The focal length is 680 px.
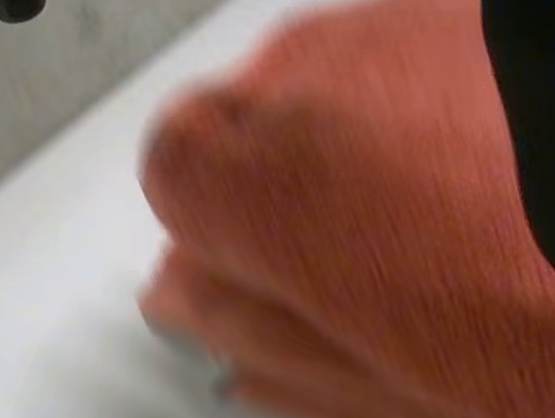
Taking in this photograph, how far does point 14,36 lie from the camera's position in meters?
0.576

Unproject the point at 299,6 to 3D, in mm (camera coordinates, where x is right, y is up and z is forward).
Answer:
(18, 169, 567)

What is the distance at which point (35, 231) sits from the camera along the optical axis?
0.436m

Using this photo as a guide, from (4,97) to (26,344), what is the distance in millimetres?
330

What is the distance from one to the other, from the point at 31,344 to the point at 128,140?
8.64 inches

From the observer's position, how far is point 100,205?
41.7cm

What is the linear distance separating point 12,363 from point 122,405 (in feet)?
0.301

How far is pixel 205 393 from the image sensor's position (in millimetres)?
235

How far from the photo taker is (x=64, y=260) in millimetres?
378

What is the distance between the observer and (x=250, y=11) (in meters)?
0.637

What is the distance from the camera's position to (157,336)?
27.4 centimetres

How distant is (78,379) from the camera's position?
274mm

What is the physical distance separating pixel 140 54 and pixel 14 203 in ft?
0.733

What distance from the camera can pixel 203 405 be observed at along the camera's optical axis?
23.0cm

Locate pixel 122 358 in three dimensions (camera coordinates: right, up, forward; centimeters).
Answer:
(-6.3, -6.1, 27.1)

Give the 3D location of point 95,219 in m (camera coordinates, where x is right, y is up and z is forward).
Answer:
(-0.111, -0.006, 0.403)
